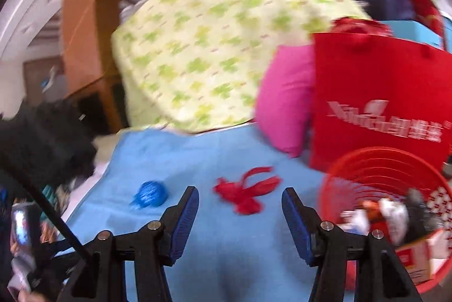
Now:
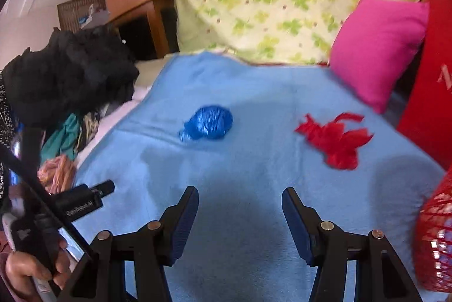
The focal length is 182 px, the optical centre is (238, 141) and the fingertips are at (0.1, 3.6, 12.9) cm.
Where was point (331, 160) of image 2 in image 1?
[237, 210]
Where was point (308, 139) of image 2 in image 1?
[222, 196]
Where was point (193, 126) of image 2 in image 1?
[140, 198]
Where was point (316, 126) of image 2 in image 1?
[227, 186]
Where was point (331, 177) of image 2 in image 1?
[240, 222]
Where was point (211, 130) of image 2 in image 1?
[152, 200]
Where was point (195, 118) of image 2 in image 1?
[141, 192]
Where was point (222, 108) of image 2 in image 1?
[158, 183]
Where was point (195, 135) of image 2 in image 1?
[143, 205]
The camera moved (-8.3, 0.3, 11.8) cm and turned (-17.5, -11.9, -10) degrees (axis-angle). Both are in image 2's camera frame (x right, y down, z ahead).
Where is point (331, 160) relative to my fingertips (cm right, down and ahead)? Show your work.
Match in image 1: (237, 210)
Lens distortion: too large to triangulate
Depth: about 24.7 cm
Right of the camera: about 14.0 cm
Down from the camera: about 2.8 cm
From the fingertips = (right, down, depth) - fingertips = (14.0, 2.8, 24.7) - (0.1, 3.6, 12.9) = (13.9, -0.8, 11.8) cm
Between the fingers? no
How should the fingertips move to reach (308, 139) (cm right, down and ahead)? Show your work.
Match in image 1: (222, 196)
Lens distortion: too large to triangulate
Depth: about 29.3 cm
Right of the camera: about 11.9 cm
Down from the camera: about -0.4 cm
From the fingertips = (right, down, depth) - fingertips = (11.9, -0.4, 29.3) - (0.1, 3.6, 12.9) = (11.8, -4.0, 16.4) cm
Between the fingers? no
